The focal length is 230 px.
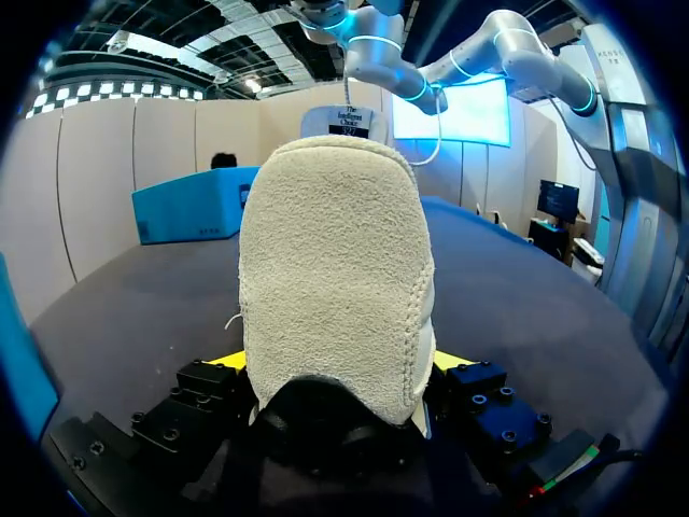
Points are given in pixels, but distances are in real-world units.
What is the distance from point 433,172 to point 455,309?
2.160m

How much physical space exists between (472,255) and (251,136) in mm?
2805

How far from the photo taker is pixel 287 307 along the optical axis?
58mm

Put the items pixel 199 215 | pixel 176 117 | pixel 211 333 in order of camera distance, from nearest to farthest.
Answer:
pixel 211 333, pixel 199 215, pixel 176 117

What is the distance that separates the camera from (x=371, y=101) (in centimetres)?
188.7

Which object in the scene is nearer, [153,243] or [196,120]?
[153,243]

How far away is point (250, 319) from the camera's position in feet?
0.200

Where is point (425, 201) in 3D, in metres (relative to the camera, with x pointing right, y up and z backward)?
(0.313, 0.232, -0.794)

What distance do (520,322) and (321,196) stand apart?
213mm

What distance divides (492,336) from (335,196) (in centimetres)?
17.3

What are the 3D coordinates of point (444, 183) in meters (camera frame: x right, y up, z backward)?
(0.996, 0.784, -1.979)

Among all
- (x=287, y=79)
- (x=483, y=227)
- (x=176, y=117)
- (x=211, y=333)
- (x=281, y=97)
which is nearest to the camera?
(x=211, y=333)

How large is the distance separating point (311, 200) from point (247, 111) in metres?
2.949

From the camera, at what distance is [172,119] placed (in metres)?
1.469

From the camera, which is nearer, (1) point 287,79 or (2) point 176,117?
(2) point 176,117

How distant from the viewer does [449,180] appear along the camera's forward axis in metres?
1.947

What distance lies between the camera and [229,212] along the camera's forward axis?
412mm

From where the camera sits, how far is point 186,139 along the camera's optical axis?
5.637 ft

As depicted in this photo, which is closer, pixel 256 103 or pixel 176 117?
pixel 176 117

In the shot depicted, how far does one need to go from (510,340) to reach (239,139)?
2.879m

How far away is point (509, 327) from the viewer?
0.510ft

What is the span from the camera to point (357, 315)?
56 millimetres

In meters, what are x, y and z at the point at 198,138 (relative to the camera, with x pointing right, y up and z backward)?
(-1.559, 1.359, -1.833)
